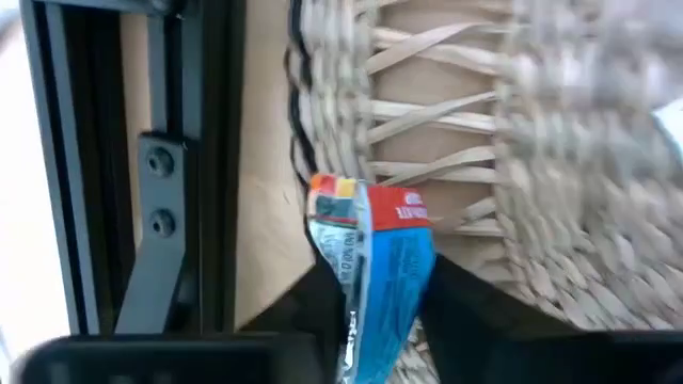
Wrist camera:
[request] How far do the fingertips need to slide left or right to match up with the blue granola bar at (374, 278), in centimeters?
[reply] 0.3 cm left
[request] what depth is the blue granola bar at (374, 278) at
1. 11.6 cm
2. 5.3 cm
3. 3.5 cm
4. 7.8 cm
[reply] 4
